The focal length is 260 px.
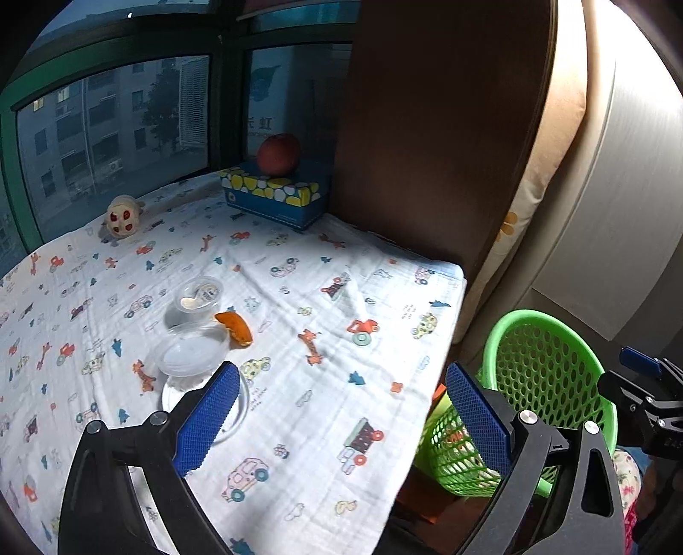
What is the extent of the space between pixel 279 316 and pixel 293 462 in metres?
0.180

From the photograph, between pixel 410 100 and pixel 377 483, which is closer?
pixel 377 483

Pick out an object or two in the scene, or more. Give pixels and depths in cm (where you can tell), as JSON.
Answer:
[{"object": "white spoon", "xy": [199, 296], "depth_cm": 31.3}, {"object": "brown wooden panel", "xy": [427, 150], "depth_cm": 34.6}, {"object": "small plush toy", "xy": [124, 216], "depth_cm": 38.2}, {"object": "flat clear lid", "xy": [239, 410]}, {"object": "apple", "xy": [278, 155], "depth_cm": 41.9}, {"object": "blue tissue box", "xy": [273, 197], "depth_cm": 44.4}]

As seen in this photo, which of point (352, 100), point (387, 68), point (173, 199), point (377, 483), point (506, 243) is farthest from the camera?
point (506, 243)

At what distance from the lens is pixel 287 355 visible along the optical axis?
287 mm

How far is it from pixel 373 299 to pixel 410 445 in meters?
0.199

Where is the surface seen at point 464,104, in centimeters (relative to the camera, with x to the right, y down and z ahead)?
(17.6, -26.5, 27.4)

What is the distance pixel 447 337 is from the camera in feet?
1.038

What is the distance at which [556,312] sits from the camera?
0.551 metres

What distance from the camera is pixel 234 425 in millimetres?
217

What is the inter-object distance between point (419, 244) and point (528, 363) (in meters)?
0.285

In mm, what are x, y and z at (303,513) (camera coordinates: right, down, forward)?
(-32, 189, 162)

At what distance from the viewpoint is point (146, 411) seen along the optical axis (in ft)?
0.668

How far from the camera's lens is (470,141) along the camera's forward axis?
0.999 feet

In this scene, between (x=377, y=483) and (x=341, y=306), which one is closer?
(x=377, y=483)

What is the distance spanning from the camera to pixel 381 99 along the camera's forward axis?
1.078ft

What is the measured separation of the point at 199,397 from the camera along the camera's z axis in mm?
80

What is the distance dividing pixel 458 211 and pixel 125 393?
0.528 metres
